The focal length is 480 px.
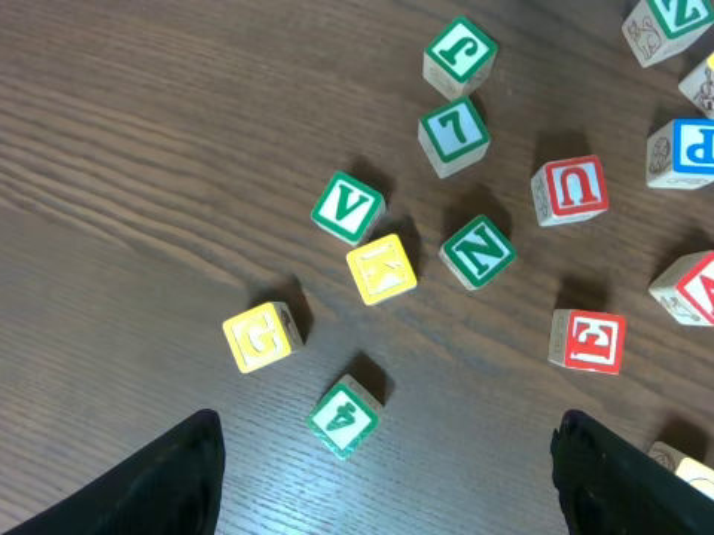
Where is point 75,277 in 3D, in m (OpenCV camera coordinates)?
(-0.174, 0.006, 0.308)

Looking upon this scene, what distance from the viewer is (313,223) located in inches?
11.58

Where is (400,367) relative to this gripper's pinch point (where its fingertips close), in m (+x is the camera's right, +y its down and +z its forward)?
(0.021, 0.025, 0.186)

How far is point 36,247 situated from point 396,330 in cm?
23.2

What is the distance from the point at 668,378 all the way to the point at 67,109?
402mm

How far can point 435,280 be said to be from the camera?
0.28 metres

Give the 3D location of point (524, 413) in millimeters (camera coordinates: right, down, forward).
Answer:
(96, 84, 271)

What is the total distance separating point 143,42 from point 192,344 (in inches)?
7.73

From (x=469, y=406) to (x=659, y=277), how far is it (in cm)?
13.2

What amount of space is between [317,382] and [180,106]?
0.632 ft

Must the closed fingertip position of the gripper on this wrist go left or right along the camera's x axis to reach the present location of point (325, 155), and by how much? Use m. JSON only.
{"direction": "left", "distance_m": 0.024}

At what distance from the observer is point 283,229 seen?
0.30m

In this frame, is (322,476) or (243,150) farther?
(243,150)

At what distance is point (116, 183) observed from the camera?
31.1cm

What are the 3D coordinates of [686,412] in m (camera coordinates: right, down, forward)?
(0.186, 0.082, 0.260)

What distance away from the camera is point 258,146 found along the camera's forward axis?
0.992 ft

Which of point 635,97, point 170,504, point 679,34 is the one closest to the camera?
point 170,504

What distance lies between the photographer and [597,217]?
0.28 metres

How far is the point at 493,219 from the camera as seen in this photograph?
0.28 meters

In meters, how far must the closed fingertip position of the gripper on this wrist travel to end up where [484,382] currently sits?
0.20

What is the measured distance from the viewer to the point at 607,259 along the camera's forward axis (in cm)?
27.2

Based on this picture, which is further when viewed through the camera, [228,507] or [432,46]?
[228,507]

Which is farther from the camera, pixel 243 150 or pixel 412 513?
pixel 243 150

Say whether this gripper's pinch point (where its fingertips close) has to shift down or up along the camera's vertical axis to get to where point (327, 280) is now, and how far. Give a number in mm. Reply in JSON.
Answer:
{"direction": "up", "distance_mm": 26}

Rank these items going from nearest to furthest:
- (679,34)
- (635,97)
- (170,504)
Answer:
(170,504) < (679,34) < (635,97)

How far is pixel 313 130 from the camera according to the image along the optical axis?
0.982ft
